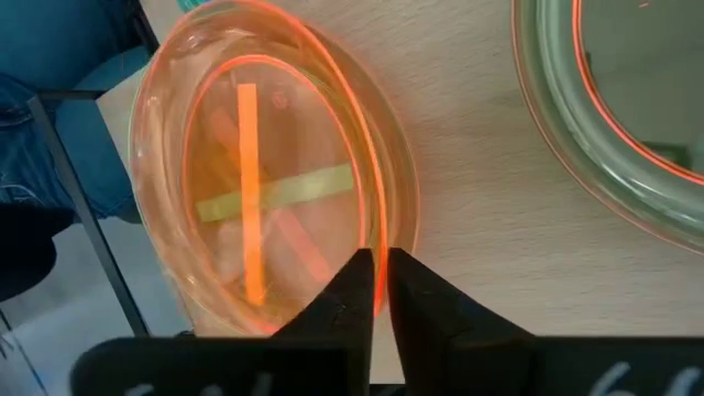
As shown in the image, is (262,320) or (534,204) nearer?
(534,204)

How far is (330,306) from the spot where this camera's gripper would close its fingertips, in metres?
0.043

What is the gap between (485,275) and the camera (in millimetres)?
155

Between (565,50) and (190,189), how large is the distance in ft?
0.552

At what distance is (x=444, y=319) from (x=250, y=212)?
5.00 inches

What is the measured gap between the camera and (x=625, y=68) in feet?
0.336

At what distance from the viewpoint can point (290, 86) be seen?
153 mm

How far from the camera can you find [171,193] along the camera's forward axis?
186 millimetres

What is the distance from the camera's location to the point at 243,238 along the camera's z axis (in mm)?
176

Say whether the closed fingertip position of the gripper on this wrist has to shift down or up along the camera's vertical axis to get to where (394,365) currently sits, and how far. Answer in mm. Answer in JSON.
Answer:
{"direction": "down", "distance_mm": 68}

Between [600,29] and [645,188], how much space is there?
0.048 m

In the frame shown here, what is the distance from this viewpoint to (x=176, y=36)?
0.157 m

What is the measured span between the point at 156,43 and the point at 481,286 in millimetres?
383

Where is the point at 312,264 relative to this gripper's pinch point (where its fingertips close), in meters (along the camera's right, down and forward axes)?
(-0.027, 0.011, 0.055)

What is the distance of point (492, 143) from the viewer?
138mm

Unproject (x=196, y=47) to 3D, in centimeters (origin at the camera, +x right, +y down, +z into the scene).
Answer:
(-6.9, -6.9, 16.1)

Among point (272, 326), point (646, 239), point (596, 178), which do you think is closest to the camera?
point (596, 178)

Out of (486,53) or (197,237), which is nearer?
(486,53)

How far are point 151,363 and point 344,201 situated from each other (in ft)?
0.401

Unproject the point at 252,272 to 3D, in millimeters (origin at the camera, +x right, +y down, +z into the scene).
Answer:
(-48, 35, 177)

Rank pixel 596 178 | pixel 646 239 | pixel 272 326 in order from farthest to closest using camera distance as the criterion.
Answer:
pixel 272 326 > pixel 646 239 > pixel 596 178

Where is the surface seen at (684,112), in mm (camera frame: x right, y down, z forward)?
(97, -25, 102)

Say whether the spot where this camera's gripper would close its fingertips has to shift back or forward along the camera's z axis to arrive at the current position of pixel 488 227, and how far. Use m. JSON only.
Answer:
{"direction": "forward", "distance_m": 0.039}

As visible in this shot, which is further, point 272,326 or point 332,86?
point 272,326

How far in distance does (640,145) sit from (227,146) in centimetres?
15.9

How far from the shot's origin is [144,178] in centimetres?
18.8

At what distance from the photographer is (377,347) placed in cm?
18.7
